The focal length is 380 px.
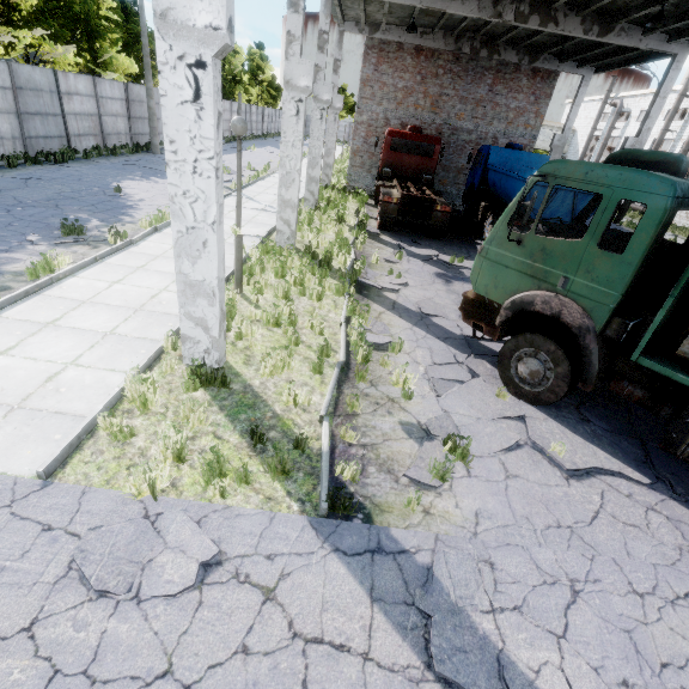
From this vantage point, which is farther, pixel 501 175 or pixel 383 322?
pixel 501 175

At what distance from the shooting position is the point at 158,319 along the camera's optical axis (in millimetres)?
7263

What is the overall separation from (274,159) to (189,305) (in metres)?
31.9

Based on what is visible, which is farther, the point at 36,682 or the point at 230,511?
the point at 230,511

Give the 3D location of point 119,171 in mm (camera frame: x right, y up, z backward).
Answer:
(-10936, 8368, -18888)

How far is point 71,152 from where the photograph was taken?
64.9 feet

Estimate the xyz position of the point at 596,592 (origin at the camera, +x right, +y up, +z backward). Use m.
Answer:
(2.56, -2.53, -3.81)

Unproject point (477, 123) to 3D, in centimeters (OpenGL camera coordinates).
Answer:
(766, 1263, -2211)

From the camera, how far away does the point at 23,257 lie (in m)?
8.78

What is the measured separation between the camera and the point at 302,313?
8347 millimetres

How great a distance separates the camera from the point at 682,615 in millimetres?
3731

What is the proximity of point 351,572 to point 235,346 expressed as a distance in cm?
435

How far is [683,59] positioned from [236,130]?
1732 centimetres

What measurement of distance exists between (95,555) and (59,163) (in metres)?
21.4

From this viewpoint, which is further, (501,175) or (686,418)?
(501,175)

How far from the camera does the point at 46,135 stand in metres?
18.8

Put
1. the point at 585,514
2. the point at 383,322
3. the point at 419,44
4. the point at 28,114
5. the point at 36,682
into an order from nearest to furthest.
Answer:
the point at 36,682
the point at 585,514
the point at 383,322
the point at 28,114
the point at 419,44

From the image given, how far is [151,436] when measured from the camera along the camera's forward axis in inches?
188

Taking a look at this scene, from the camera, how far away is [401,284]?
10.8 meters

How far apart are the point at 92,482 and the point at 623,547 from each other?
19.6ft

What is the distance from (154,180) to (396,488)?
63.5ft

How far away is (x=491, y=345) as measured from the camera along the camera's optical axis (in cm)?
827

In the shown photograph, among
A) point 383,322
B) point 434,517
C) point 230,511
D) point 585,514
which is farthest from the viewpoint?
point 383,322
